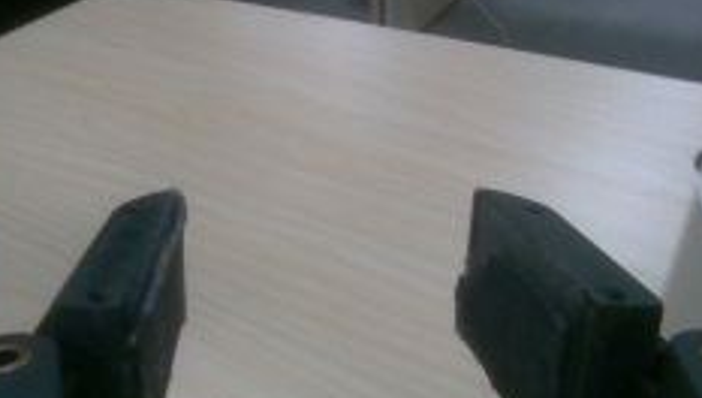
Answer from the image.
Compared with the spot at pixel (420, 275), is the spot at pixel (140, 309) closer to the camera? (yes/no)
yes
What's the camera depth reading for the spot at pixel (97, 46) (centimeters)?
50.4 cm
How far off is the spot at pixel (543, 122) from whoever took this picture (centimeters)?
38.9 cm
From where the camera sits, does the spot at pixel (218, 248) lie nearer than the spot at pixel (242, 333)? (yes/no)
no
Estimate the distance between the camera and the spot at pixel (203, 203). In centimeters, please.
33.9 cm
